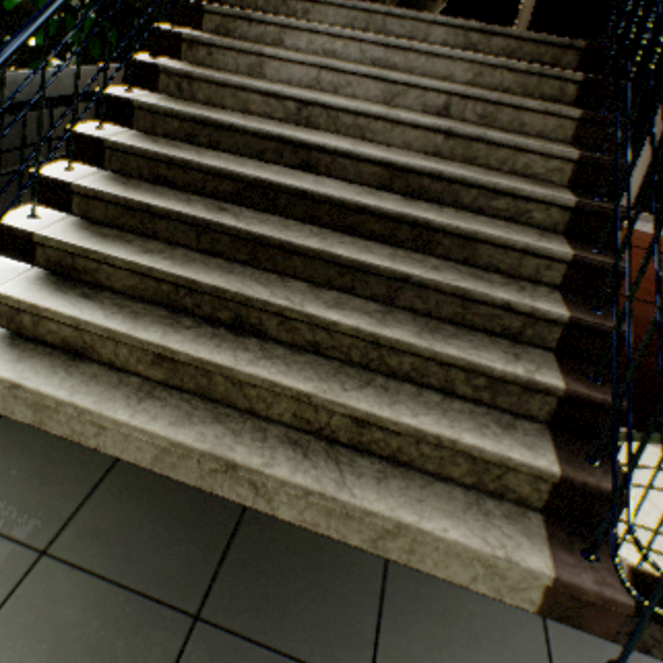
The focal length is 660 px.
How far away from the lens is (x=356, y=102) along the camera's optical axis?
3.56 m

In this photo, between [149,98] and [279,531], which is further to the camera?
[149,98]

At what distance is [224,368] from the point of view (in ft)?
8.23

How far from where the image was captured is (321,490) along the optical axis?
231 cm

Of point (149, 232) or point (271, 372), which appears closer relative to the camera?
point (271, 372)

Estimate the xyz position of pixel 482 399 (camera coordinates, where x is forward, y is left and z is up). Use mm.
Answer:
(2736, -558, -243)

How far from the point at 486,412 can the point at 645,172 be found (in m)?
4.91

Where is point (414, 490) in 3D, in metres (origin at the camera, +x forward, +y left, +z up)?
(2.45, -0.26, -0.53)

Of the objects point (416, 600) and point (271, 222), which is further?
point (271, 222)

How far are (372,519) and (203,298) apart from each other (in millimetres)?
1102

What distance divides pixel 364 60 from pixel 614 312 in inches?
83.8

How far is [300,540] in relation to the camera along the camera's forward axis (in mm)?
2340

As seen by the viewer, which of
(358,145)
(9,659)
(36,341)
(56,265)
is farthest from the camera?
(358,145)

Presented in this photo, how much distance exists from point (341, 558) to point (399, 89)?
2.51 m

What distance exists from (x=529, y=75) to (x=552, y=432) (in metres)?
2.16

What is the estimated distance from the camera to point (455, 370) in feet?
8.87

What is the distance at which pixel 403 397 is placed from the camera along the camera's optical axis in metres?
2.64

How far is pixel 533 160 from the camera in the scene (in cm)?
344

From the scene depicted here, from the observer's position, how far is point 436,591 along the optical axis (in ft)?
7.60

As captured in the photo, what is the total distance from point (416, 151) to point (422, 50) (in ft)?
2.45

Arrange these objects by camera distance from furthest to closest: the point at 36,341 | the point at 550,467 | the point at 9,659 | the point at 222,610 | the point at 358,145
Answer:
the point at 358,145 → the point at 36,341 → the point at 550,467 → the point at 222,610 → the point at 9,659

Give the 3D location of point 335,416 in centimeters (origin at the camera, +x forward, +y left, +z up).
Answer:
(254, 0, -30)

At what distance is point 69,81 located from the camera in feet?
11.4
